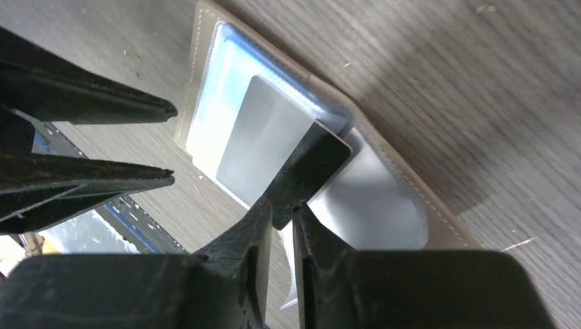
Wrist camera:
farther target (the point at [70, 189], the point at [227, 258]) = the point at [70, 189]
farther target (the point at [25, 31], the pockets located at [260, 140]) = the point at [25, 31]
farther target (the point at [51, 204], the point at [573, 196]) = the point at [51, 204]
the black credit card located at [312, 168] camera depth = 5.4 inches
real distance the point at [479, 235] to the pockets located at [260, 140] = 4.3 inches
